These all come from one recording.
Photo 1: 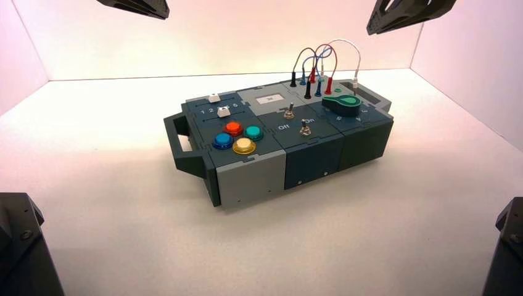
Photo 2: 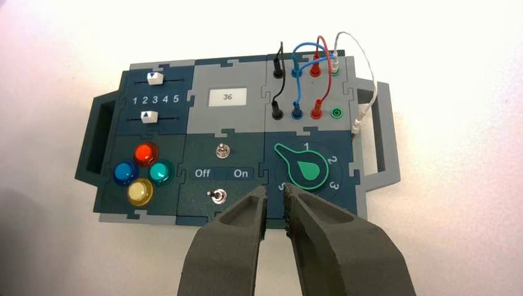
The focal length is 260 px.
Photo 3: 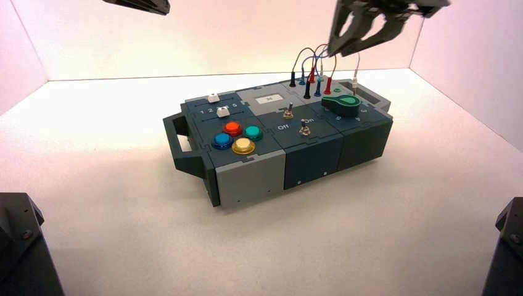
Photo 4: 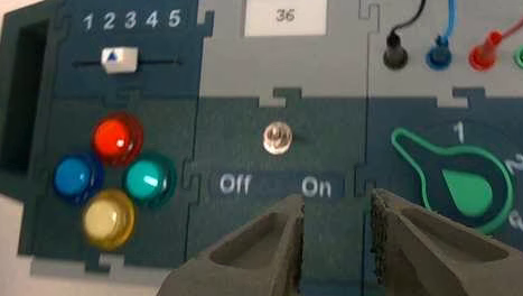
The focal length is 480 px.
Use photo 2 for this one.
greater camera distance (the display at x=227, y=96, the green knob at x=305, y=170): the display
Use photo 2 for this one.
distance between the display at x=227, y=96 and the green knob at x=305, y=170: 142 mm
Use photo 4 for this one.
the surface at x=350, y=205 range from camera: 253 mm
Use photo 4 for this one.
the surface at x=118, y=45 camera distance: 307 mm
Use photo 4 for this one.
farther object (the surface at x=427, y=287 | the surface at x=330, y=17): the surface at x=330, y=17
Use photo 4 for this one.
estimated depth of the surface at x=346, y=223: 253 mm
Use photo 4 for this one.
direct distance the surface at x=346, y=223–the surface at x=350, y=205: 10 mm
